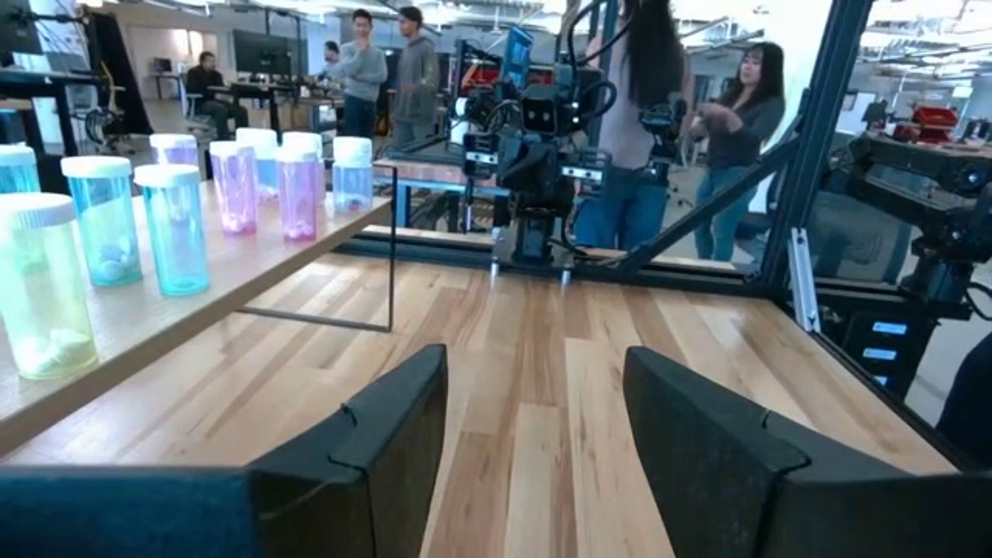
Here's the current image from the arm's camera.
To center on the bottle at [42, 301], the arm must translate left.
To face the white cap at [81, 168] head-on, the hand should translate twenty-one centimetres to the left and three centimetres up.
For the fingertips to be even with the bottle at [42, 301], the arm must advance six centimetres.
